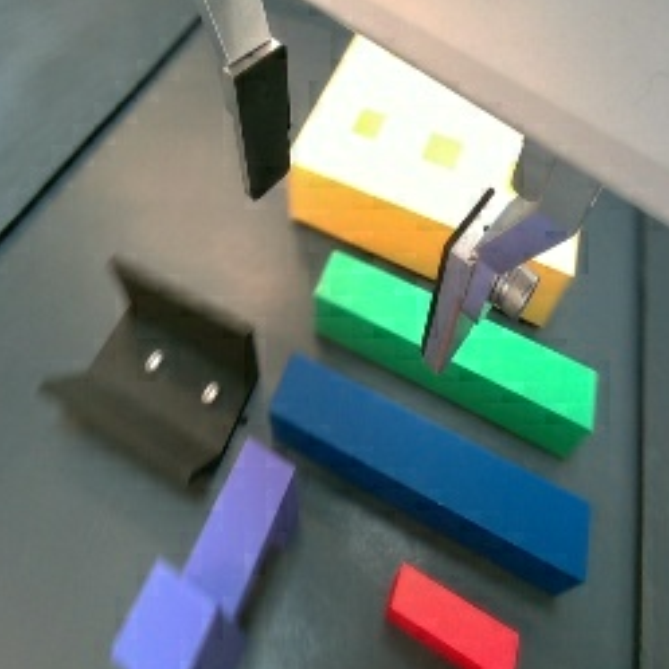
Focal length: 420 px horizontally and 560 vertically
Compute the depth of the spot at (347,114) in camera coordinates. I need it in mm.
In this image, the depth of the spot at (347,114) is roughly 379mm.
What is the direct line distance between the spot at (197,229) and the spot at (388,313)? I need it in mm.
The estimated distance from the spot at (388,313) to the spot at (197,229) is 193mm.
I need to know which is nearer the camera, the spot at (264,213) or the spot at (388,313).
Of the two, the spot at (264,213) and the spot at (388,313), the one nearest the camera is the spot at (388,313).
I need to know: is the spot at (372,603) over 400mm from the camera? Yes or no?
No
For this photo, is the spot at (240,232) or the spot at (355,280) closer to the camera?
Between the spot at (240,232) and the spot at (355,280), the one that comes first in depth is the spot at (355,280).
